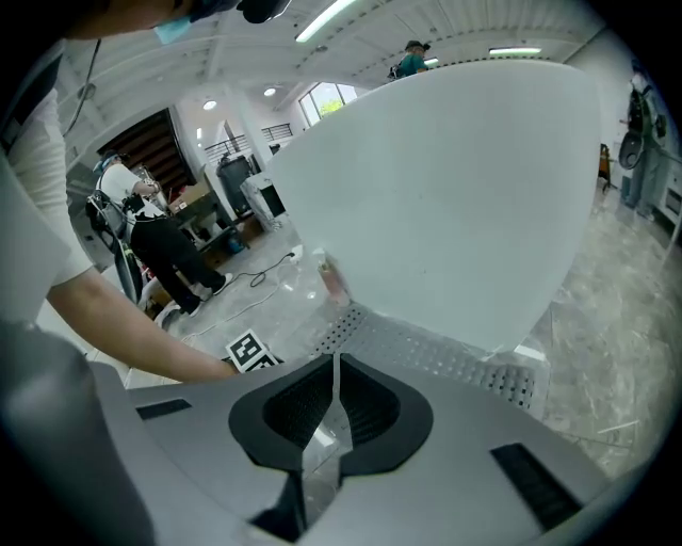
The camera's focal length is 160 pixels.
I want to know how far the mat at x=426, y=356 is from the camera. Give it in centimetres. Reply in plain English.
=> I'd estimate 37.9 cm.
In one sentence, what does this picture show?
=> A fisheye view over a gripper shows a large smooth white panel standing over a grey perforated mat, with several people around a bright indoor workspace.
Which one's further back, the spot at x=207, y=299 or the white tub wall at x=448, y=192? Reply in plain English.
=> The spot at x=207, y=299 is the farther one.
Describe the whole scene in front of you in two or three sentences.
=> A big white curved panel rises ahead, with a grey mat full of holes at its base and a small pinkish bottle-like item beside it. Someone's arm reaches in from the left near a black-and-white patterned marker, and other people wearing caps and backpack-like gear stand farther back. The room has a shiny floor, a white ceiling with bright lights, and a window in the background.
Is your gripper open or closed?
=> Nearly closed, with a narrow gap
